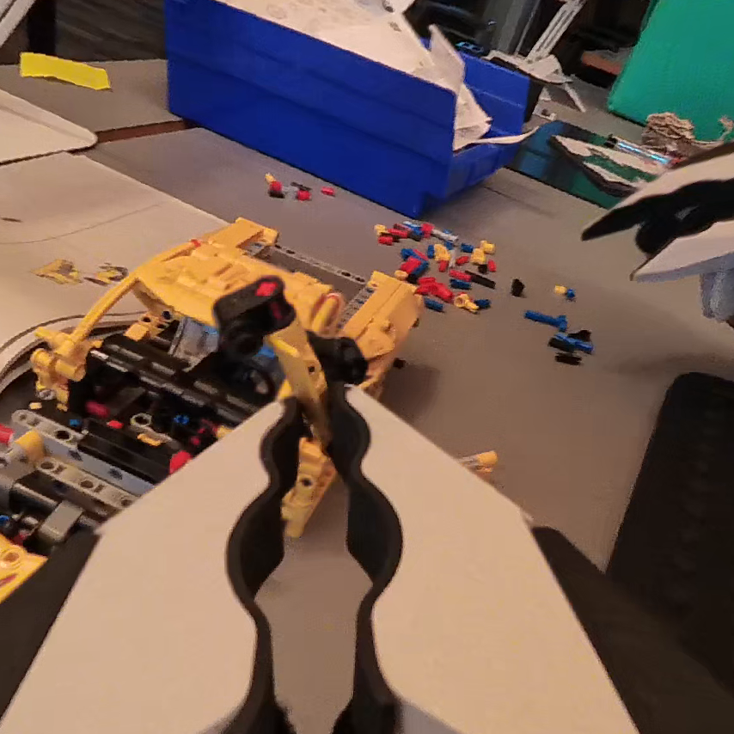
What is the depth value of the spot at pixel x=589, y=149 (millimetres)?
~1043 mm.
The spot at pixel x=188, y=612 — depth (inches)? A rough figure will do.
~3 in.
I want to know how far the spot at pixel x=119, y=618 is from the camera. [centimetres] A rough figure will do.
~8 cm.
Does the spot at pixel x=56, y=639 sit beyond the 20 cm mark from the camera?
No.
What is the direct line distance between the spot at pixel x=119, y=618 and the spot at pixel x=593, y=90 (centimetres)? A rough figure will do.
~178 cm.
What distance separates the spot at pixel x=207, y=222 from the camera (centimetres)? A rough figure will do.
~49 cm.
